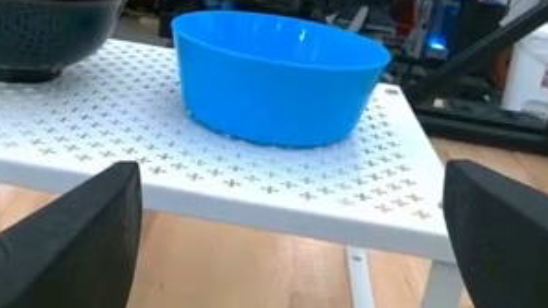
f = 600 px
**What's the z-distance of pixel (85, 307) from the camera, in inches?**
3.1 inches.

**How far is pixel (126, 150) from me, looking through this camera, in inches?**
10.4 inches.

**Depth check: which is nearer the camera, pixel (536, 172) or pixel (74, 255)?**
Pixel (74, 255).

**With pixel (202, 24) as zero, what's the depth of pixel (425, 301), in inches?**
-3.3 inches.

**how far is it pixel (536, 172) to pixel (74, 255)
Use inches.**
28.5 inches.

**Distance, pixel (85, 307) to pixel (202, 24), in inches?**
11.2 inches.

